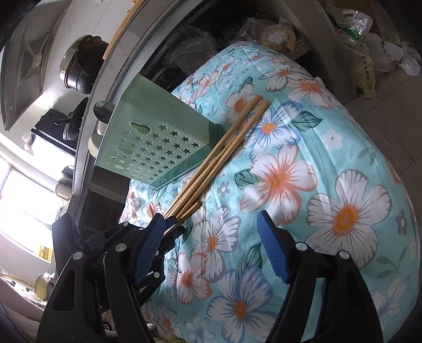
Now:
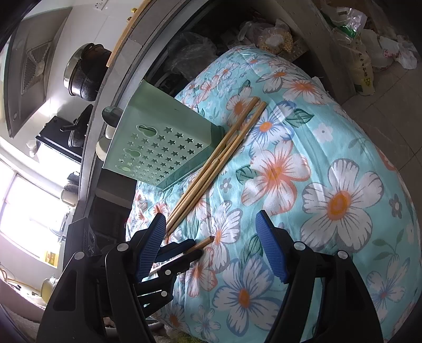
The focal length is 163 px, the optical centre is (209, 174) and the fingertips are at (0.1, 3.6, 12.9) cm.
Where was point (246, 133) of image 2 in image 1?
[246, 133]
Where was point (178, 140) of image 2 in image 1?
[173, 138]
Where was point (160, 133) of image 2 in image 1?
[155, 131]
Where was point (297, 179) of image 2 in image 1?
[302, 189]
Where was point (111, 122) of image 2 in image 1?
[102, 117]
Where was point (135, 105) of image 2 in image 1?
[128, 101]
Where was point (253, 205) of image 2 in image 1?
[253, 212]
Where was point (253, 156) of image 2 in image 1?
[253, 160]
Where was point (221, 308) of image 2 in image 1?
[216, 318]
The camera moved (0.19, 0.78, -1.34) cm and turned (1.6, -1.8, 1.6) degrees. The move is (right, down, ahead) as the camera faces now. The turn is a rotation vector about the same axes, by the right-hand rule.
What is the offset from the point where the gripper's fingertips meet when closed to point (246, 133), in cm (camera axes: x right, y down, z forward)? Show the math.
Match in image 1: (246, 133)
Lens distortion: small
With the camera's turn undone = (246, 133) rotated by (-1.6, 1.8, -1.6) degrees = (250, 136)
Shift in x = 250 - 246 = 4 px, too small to triangulate
Estimated depth ~ 18.6 cm
Right of the camera ~ 4.4 cm
Down from the camera ~ -4.9 cm
Offset = (right, down, depth) - fingertips = (4.4, -4.9, 18.6) - (0.1, 3.6, 12.9) = (4.3, -8.5, 5.7) cm
Between the fingers? no
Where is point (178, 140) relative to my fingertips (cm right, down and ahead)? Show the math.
Match in image 1: (173, 138)
Lens distortion: small
With the camera's turn undone = (173, 138) rotated by (-1.6, 1.8, -1.6) degrees = (178, 144)
Shift in y = 144 - 140 = 4 px, too small to triangulate
Estimated depth ~ 21.1 cm
Right of the camera = (x - centre x) * depth / focal length = (178 - 209) * 21.1 / 163 = -4.0 cm
Down from the camera = (y - centre y) * depth / focal length = (140 - 174) * 21.1 / 163 = -4.4 cm
Offset = (right, down, depth) - fingertips = (-4.0, -4.4, 21.1) - (0.1, 3.6, 12.9) = (-4.1, -8.0, 8.2) cm
Between the fingers? no
